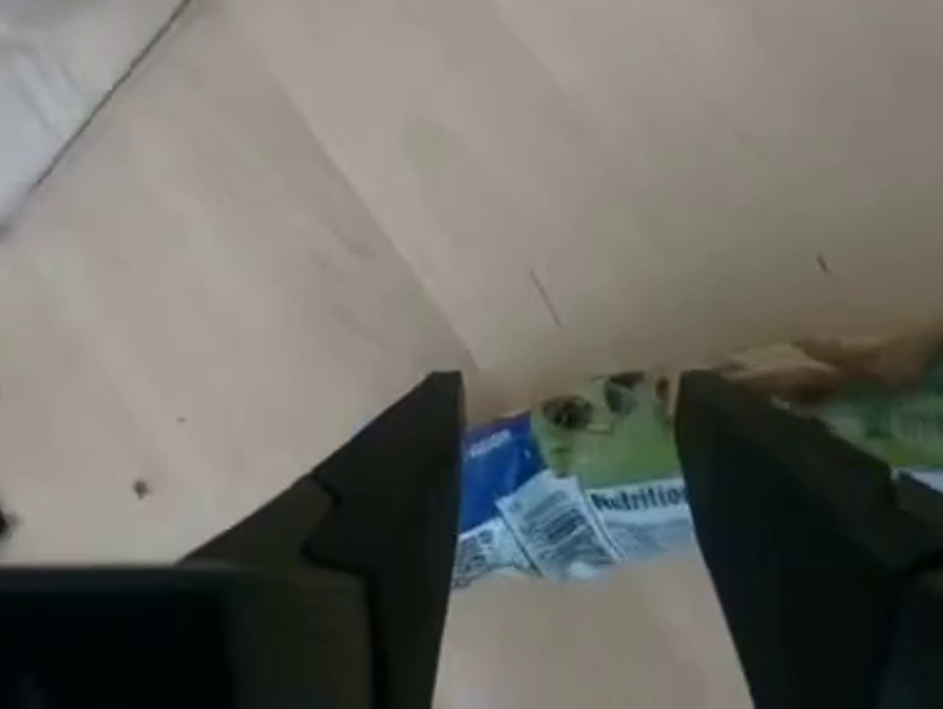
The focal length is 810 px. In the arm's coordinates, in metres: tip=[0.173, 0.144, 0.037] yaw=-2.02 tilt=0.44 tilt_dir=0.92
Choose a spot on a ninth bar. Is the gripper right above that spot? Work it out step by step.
Ninth bar: at (941, 423)
Where the gripper would land: (653, 306)
Offset right in the image ~ 0.046 m
Offset up in the image ~ -0.004 m
Image right, in the arm's axes = (cos(yaw), sin(yaw)) = (cos(-2.02), sin(-2.02)) = (-0.434, -0.901)
Image up, in the arm's axes = (-sin(yaw), cos(yaw)) = (0.901, -0.434)
Move = offset right * image right + offset up * image up = 0.046 * (-0.434, -0.901) + (-0.004) * (0.901, -0.434) = (-0.024, -0.040) m
Goal = tip + move = (0.173, 0.144) + (-0.024, -0.040) = (0.149, 0.104) m
Distance to move = sqrt((-0.024)**2 + (-0.040)**2) = 0.047 m
Lined up (within 0.02 m)? 0.047 >= 0.02, so no
